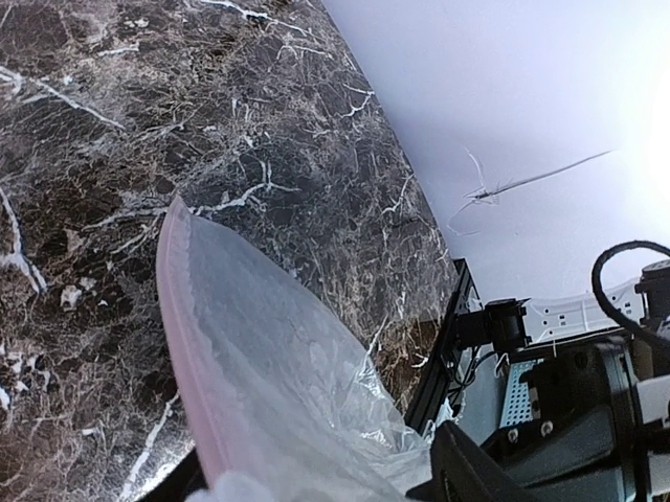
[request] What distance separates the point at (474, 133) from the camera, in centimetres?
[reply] around 64.2cm
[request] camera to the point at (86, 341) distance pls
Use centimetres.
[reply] around 18.0cm
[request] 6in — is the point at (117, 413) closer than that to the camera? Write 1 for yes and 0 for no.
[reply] 0
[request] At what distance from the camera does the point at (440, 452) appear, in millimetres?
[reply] around 77mm
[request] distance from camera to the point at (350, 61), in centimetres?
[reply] around 59.3cm
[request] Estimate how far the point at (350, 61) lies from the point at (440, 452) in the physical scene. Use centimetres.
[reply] around 65.3cm
